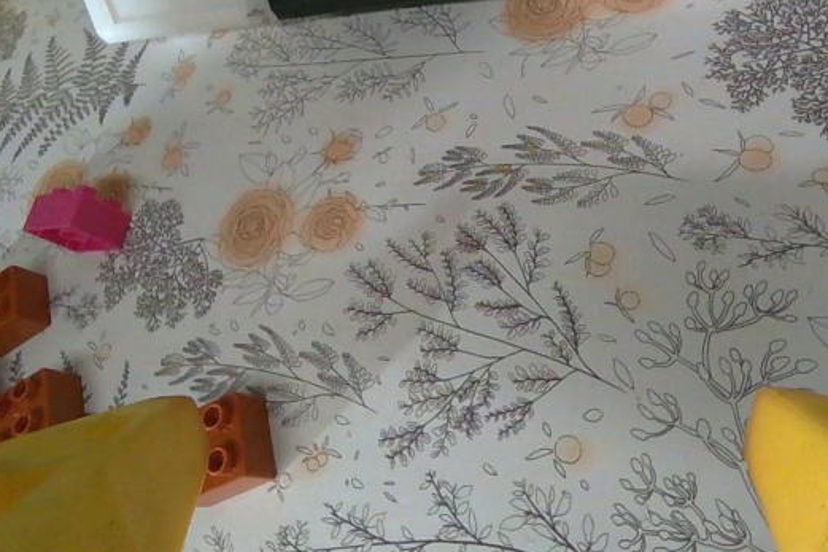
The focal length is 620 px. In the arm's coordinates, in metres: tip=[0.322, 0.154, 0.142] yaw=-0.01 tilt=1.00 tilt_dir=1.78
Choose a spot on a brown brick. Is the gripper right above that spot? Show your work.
Brown brick: pixel (234, 446)
Where the gripper would land: (606, 485)
Offset right in the image ≈ -0.129 m
Offset up in the image ≈ 0.017 m
Image right, in the arm's axes = (cos(yaw), sin(yaw)) = (cos(-0.01), sin(-0.01)) = (1.000, -0.010)
Image up, in the arm's axes = (-sin(yaw), cos(yaw)) = (0.010, 1.000)
Move = offset right × image right + offset up × image up = -0.129 × (1.000, -0.010) + 0.017 × (0.010, 1.000) = (-0.129, 0.018) m
New position = tip + move = (0.322, 0.154) + (-0.129, 0.018) = (0.193, 0.172) m
Length of the move = √((-0.129)² + 0.018²) = 0.130 m
Lined up (within 0.02 m)? 0.130 ≥ 0.02, so no
